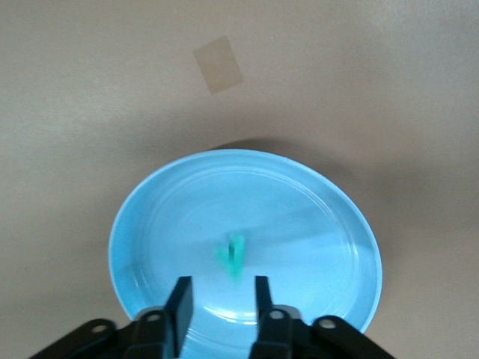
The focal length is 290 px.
Range to the blue plate at (247, 247)?
22.0 cm

What lateral correction lines the TCP up with the blue plate at (247, 247)?
1.4 cm to the right

